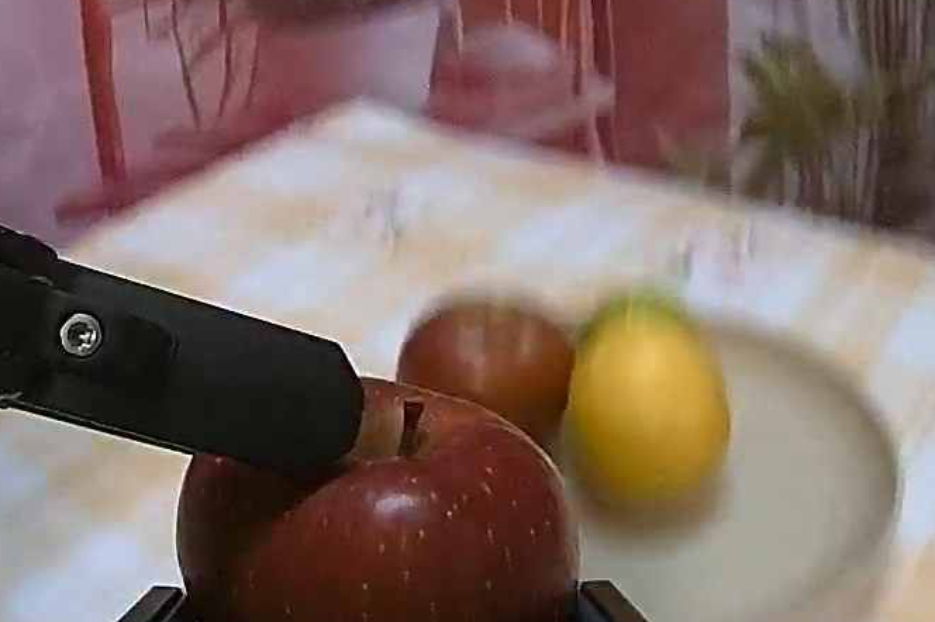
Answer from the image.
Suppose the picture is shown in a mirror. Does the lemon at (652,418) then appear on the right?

no

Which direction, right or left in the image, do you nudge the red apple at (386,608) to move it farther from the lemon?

left

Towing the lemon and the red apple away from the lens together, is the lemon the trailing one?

no

